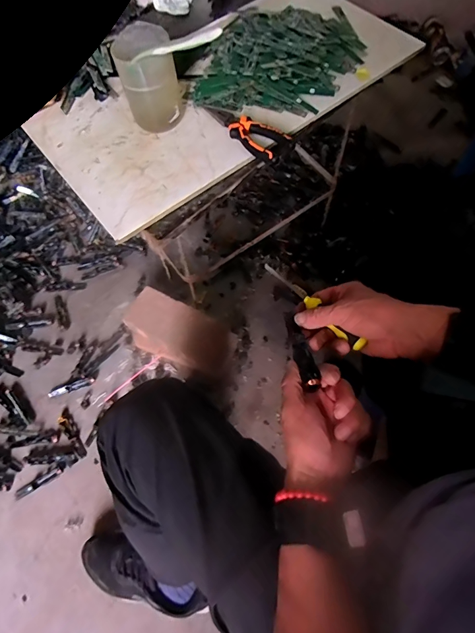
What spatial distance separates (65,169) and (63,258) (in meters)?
0.486

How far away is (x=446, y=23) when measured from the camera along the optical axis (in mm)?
1065

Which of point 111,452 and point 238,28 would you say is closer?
point 111,452

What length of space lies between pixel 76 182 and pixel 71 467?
559mm

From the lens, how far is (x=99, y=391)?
0.829m

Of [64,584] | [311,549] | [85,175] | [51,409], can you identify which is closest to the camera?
[311,549]

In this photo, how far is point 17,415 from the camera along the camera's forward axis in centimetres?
78.9

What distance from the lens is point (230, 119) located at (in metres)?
0.536

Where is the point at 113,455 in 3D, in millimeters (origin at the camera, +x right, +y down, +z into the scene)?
(-129, 146, 392)

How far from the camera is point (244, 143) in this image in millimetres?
521

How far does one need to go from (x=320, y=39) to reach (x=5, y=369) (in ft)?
2.896

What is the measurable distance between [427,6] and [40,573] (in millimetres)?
1633

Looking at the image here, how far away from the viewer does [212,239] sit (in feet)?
3.186

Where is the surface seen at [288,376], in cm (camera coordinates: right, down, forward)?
(5.2, 6.0, 38.1)

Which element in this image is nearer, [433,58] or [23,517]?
[23,517]

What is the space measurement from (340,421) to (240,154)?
0.376 metres

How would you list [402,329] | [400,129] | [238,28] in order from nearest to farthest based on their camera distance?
[402,329], [238,28], [400,129]

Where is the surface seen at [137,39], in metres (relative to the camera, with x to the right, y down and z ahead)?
(-0.128, -0.354, 0.481)

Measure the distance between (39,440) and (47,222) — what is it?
54.8 cm

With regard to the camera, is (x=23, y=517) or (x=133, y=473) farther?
(x=23, y=517)

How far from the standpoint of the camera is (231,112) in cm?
54.4

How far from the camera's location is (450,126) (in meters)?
1.017

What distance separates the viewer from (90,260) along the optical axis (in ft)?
3.147
